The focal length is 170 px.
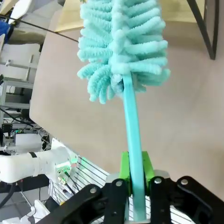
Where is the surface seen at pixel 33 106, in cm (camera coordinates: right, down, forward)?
(-40.6, -3.2, 81.4)

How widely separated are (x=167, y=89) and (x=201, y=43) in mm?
142

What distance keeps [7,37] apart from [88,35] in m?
2.264

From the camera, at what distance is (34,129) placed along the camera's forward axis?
7.009 feet

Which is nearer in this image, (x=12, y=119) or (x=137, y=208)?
(x=137, y=208)

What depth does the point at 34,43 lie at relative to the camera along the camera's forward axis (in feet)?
9.031

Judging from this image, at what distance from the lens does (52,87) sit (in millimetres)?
703

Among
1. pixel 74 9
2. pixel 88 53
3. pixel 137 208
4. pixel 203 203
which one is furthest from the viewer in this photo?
pixel 74 9

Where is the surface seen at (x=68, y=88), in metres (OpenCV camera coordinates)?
(-0.164, -0.092, 0.626)

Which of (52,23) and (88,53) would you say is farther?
(52,23)

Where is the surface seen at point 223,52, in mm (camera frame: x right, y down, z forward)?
(248, -136, 307)

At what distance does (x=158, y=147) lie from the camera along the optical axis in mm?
401

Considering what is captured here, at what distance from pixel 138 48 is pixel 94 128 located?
16.90 inches

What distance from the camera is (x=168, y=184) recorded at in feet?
0.326

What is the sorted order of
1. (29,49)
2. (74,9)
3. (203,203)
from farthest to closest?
1. (29,49)
2. (74,9)
3. (203,203)

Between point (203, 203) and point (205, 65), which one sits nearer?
point (203, 203)

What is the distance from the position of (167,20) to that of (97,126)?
37.6cm

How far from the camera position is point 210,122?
1.075ft

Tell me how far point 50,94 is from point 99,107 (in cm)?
29.8

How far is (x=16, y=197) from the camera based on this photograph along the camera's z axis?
3140 millimetres

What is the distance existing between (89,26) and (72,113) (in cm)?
49.6

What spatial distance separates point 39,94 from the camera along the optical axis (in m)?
0.771

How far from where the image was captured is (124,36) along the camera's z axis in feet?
0.399
